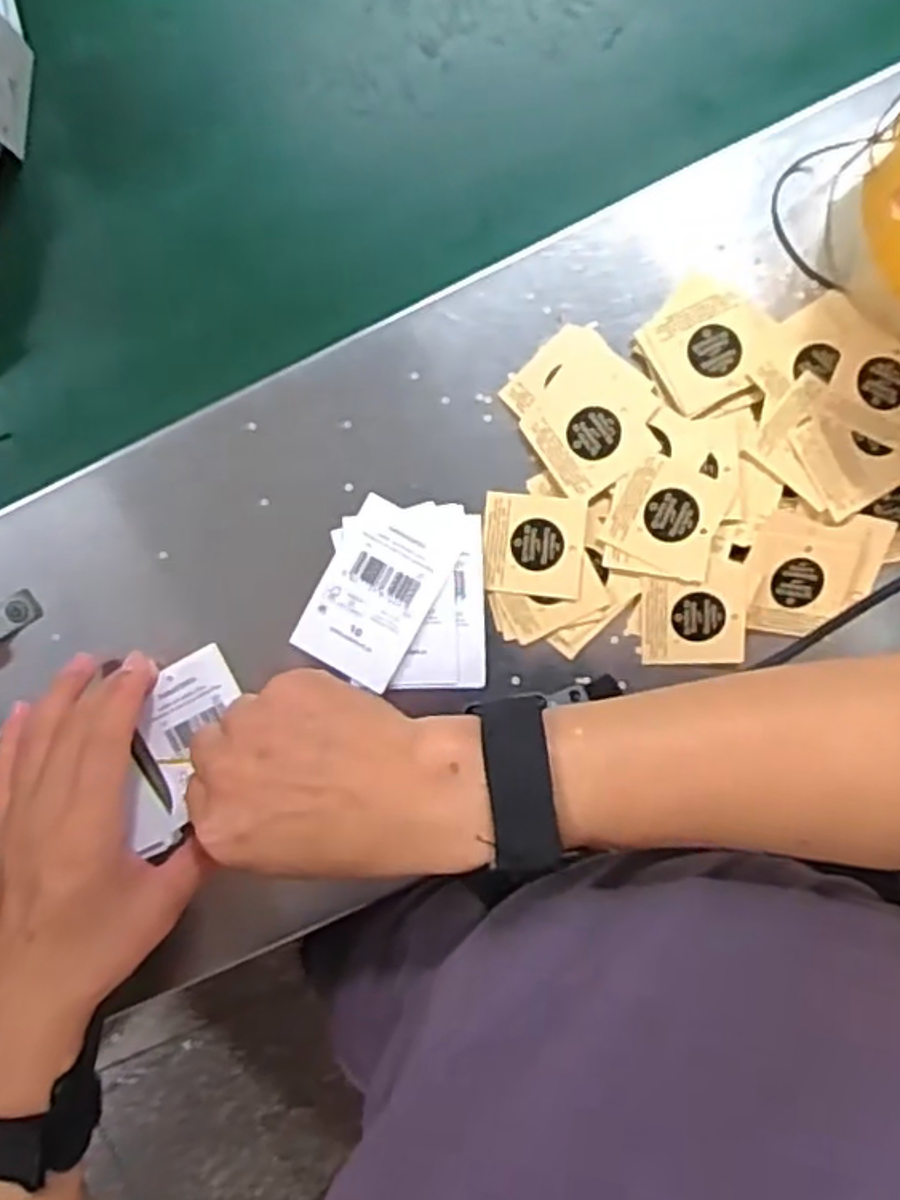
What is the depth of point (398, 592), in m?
0.404
